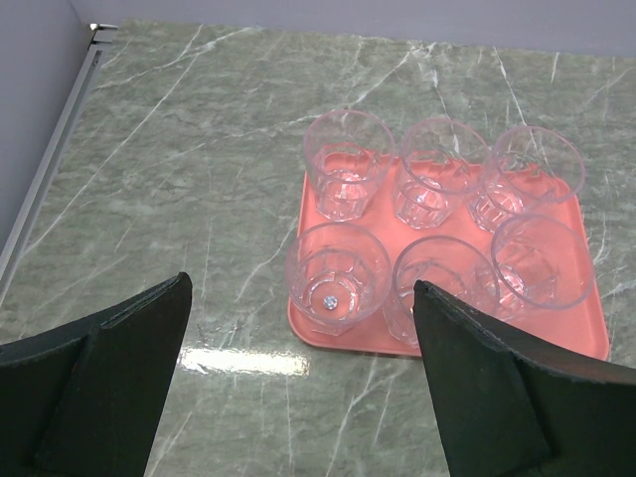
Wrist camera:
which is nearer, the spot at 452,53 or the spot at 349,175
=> Closer: the spot at 349,175
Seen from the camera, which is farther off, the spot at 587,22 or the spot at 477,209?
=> Looks like the spot at 587,22.
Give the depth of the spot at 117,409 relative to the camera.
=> The spot at 117,409 sits about 9.6 centimeters away.
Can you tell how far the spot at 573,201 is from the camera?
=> It's 43.5 centimeters away.
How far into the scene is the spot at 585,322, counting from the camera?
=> It's roughly 38.1 centimeters from the lens.
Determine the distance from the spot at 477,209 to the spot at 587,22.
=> Straight line: 33.3 centimeters.
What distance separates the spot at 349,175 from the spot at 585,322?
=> Best guess: 28.3 centimeters.
